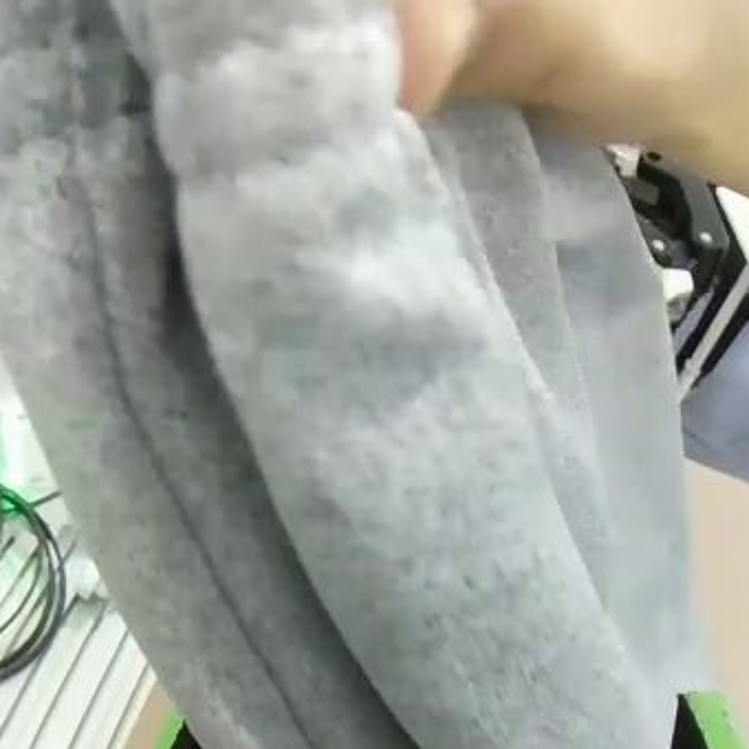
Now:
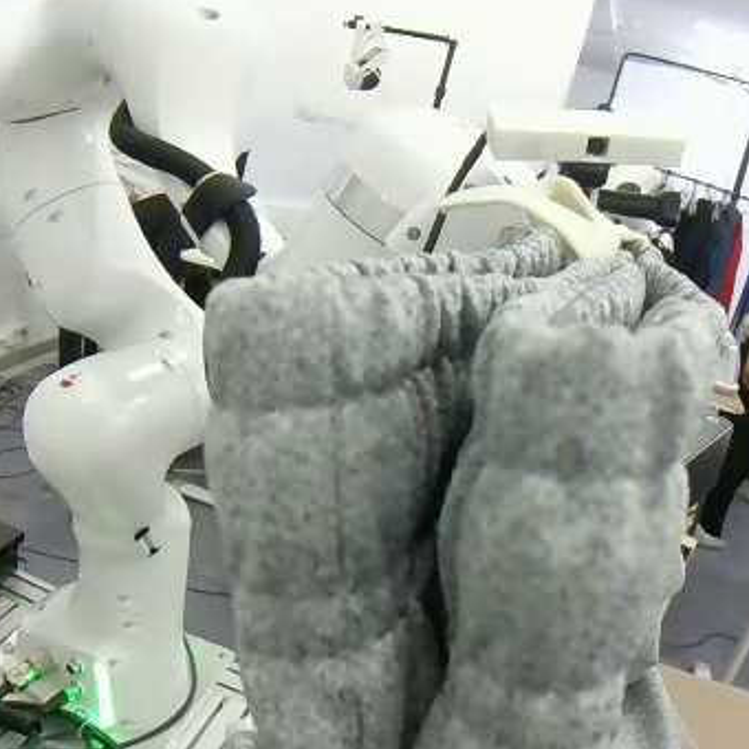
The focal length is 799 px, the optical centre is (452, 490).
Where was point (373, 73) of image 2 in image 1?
out of view
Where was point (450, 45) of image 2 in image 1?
out of view
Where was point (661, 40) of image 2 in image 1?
out of view
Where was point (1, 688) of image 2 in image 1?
out of view
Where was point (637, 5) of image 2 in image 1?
out of view
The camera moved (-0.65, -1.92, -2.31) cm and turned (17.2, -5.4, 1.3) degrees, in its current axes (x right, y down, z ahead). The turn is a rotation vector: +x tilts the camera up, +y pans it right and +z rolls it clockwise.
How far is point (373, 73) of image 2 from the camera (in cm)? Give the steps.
In image 1: out of view, so can't triangulate
Depth ≈ 221.0 cm
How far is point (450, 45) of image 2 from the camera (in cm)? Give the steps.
In image 1: out of view, so can't triangulate
Depth ≈ 220.2 cm
